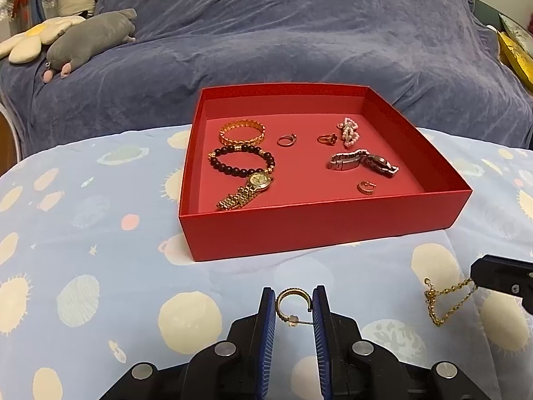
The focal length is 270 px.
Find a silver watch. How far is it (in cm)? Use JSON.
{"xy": [358, 158], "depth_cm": 29.0}
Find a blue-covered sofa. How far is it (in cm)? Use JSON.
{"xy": [294, 29], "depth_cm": 84.7}
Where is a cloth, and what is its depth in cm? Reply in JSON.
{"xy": [73, 285], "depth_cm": 16.9}
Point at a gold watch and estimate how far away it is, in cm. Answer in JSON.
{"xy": [247, 191], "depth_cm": 24.6}
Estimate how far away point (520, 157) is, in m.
0.394
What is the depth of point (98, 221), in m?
0.216
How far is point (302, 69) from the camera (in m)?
0.694
